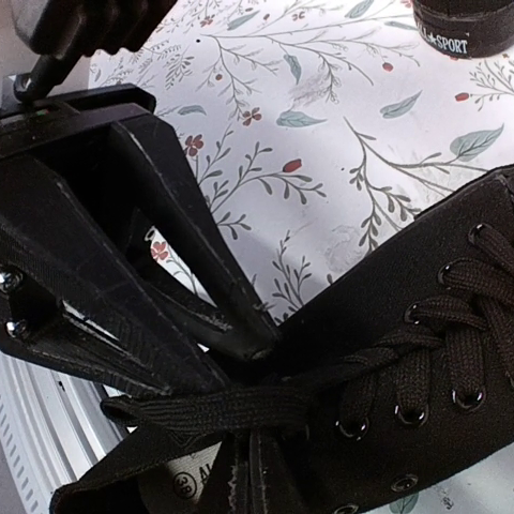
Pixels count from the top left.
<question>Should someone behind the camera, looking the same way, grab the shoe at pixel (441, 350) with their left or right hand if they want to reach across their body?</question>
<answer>Left.</answer>
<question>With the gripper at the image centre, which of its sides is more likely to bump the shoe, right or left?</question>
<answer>Right.</answer>
